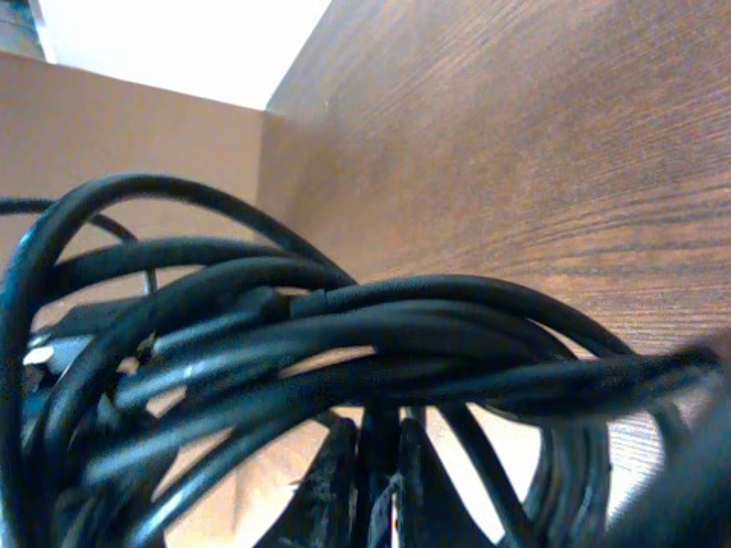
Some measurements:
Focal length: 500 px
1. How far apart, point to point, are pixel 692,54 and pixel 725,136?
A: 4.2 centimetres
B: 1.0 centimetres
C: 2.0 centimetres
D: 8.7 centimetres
A: 4.2 centimetres
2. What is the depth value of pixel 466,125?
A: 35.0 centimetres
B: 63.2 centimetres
A: 35.0 centimetres
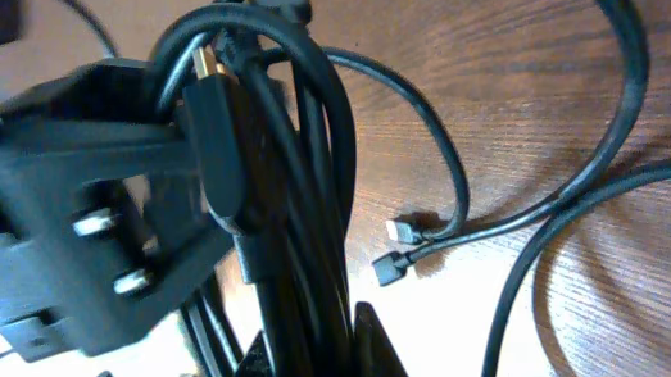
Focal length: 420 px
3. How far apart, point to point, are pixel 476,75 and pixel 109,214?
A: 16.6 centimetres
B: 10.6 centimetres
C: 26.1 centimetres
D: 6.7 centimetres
A: 16.6 centimetres
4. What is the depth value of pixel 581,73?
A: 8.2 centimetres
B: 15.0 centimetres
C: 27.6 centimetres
B: 15.0 centimetres
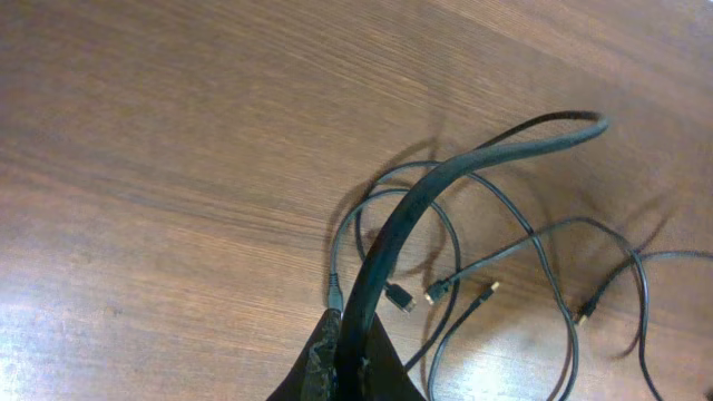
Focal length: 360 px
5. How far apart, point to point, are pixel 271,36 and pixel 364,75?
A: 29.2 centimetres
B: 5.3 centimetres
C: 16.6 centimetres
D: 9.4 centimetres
D: 9.4 centimetres
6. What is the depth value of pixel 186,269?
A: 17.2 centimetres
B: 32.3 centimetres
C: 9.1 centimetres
B: 32.3 centimetres
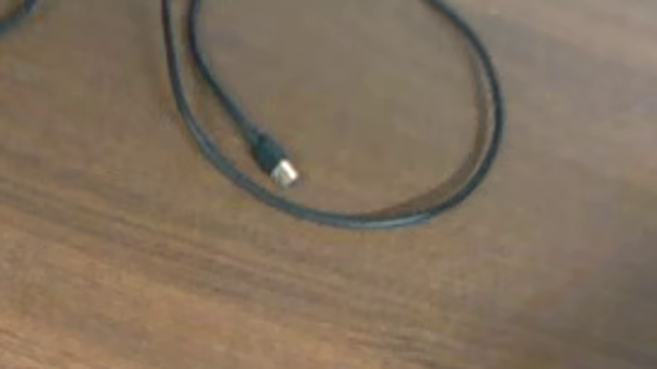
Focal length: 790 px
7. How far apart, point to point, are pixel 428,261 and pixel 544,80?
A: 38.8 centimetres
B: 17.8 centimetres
B: 17.8 centimetres
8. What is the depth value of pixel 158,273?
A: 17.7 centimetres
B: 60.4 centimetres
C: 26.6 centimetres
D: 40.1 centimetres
D: 40.1 centimetres
